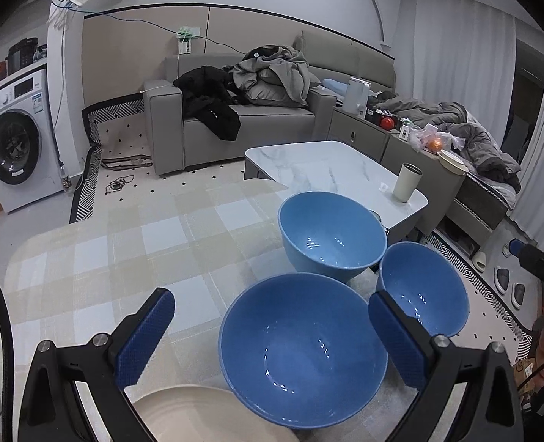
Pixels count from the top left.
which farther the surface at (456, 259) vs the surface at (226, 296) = surface at (456, 259)
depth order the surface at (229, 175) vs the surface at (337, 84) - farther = surface at (337, 84)
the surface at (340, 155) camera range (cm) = 143
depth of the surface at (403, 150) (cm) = 142
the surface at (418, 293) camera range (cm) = 42
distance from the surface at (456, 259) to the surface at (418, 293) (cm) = 164
